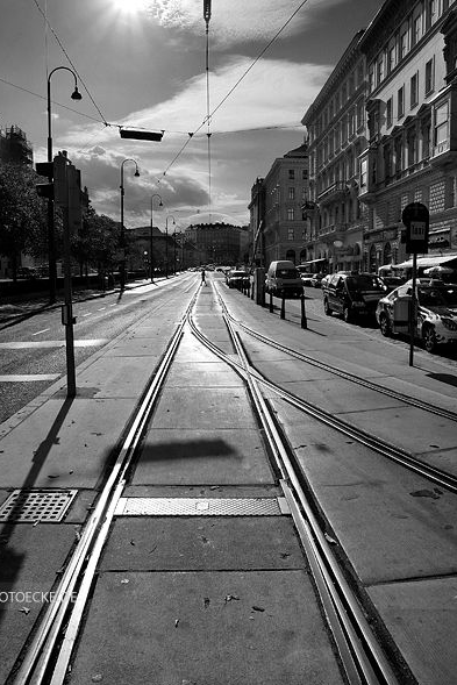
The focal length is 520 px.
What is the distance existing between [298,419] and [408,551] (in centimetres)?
303

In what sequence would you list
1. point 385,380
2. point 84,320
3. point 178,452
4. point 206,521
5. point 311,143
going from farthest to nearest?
point 311,143, point 84,320, point 385,380, point 178,452, point 206,521

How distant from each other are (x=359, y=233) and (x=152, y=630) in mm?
47510

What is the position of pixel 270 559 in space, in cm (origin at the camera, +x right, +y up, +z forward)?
(27, -139, 338)

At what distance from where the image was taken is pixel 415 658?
2.54 meters

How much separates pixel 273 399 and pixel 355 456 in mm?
2276

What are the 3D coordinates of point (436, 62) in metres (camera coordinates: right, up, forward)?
(12.80, 17.27, 31.31)

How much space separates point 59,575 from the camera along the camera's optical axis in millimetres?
3184

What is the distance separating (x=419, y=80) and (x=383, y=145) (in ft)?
21.9

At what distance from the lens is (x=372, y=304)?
19.0m

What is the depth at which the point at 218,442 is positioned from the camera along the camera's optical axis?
556 cm

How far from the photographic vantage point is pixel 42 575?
3.17m

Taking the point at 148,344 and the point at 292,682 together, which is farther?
the point at 148,344

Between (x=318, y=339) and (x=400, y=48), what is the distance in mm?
32403

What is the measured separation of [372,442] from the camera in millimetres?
5568

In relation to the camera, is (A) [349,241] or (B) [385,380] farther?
(A) [349,241]

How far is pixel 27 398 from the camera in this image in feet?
25.0

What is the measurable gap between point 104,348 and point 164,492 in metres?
8.45

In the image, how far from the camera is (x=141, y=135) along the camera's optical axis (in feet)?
42.4

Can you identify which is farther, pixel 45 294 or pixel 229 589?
pixel 45 294

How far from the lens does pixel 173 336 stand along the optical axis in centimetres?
1420

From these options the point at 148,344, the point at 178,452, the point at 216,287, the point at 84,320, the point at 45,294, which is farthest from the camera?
the point at 216,287

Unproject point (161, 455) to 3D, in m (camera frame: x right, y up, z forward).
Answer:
(-0.68, -1.12, 5.20)
